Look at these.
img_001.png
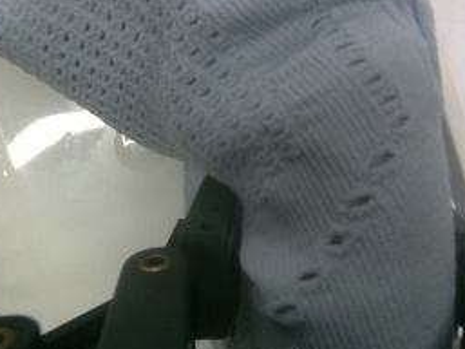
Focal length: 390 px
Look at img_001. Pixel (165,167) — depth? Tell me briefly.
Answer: It's 19.3 centimeters away.
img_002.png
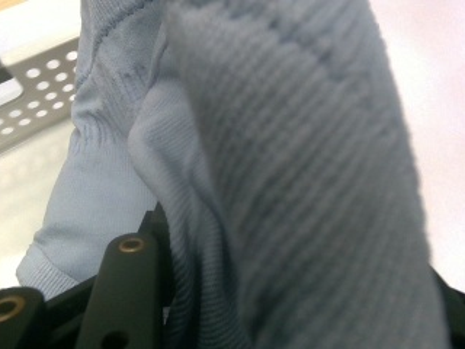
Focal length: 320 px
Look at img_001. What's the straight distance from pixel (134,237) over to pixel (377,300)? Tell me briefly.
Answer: approx 14.9 centimeters
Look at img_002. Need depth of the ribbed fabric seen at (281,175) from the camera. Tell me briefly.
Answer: It's about 6.2 centimeters away.
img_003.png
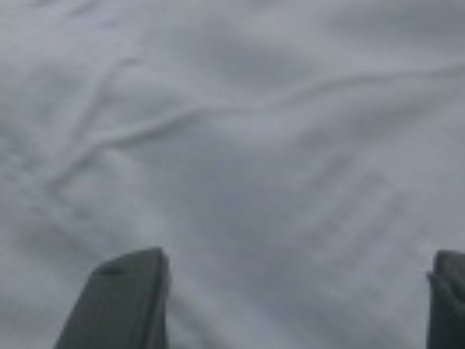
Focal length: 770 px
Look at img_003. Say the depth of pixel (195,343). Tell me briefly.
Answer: The depth is 9.9 centimeters.
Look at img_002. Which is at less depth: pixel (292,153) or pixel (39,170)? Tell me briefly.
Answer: Pretty sure it's pixel (292,153).
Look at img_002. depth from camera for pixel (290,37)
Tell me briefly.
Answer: Somewhere near 6.5 centimeters.
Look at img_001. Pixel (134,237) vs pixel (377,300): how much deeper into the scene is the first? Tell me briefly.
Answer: I'd say 13.0 centimeters.
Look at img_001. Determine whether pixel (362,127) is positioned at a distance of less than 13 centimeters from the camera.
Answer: Yes
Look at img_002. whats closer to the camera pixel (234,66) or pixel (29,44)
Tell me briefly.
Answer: Pixel (234,66) sits closer.
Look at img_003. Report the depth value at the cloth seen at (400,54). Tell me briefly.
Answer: Around 14.7 centimeters.
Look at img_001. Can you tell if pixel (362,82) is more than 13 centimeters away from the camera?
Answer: No
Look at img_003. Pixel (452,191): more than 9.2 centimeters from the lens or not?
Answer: Yes
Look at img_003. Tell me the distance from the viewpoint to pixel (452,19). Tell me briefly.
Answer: About 15.7 centimeters.
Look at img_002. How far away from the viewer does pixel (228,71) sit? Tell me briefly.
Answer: It's roughly 6.7 centimeters from the lens.
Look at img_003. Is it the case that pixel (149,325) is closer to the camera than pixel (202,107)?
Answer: Yes
